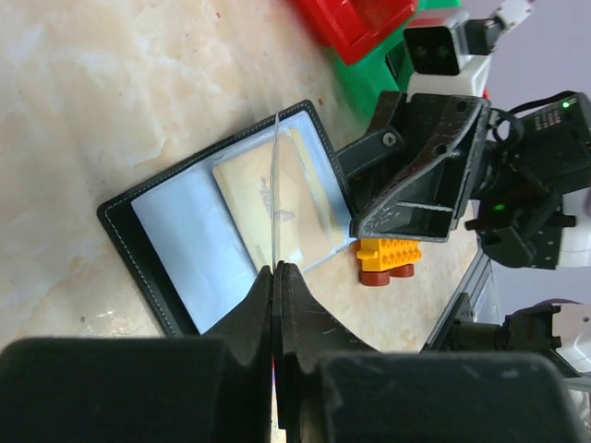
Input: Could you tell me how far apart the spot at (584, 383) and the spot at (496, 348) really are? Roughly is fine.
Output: About 85 cm
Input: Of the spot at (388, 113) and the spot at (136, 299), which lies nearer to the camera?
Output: The spot at (136, 299)
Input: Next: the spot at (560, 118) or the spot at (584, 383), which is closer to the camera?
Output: The spot at (560, 118)
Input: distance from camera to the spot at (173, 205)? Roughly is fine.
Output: About 21 cm
